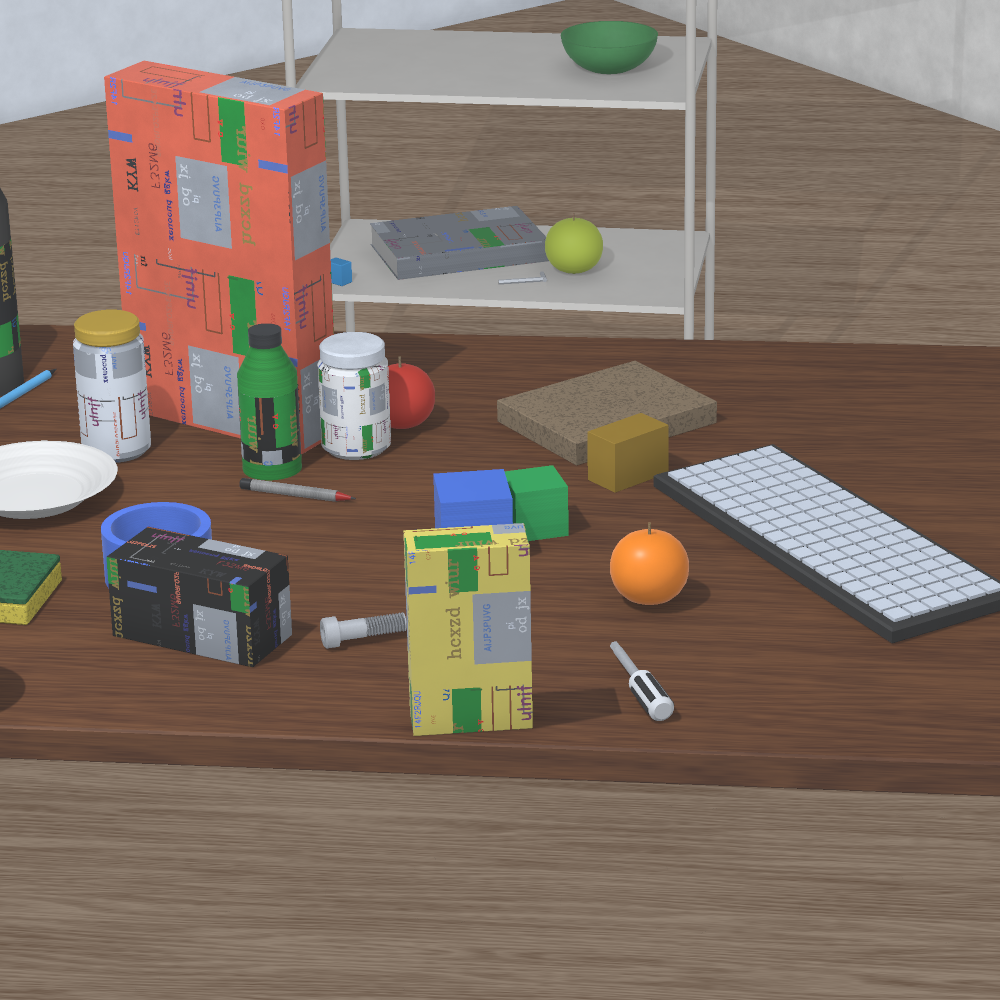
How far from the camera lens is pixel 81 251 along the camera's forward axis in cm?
522.0

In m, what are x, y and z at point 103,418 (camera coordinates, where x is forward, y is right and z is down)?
(2.794, -0.363, -0.075)

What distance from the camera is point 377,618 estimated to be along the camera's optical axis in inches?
97.66

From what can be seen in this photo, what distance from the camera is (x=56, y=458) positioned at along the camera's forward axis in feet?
9.18

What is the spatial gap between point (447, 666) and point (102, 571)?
42.6cm

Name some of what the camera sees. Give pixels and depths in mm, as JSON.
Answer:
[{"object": "box", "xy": [219, 233], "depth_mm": 2783}]

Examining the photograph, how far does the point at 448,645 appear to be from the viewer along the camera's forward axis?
2.31 m

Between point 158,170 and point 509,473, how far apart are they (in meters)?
0.44

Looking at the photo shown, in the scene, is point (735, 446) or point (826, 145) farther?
point (826, 145)

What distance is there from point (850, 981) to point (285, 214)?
3.401 feet

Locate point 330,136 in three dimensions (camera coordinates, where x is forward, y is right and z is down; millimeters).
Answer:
(5766, -320, -686)

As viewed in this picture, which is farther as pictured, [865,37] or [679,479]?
[865,37]

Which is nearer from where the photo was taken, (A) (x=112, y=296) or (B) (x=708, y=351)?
(B) (x=708, y=351)

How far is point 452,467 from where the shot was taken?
2794 millimetres

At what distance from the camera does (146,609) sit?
247.4cm

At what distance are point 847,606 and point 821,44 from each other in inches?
146.21

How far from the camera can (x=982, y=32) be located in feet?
18.66

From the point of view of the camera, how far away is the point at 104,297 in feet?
16.46
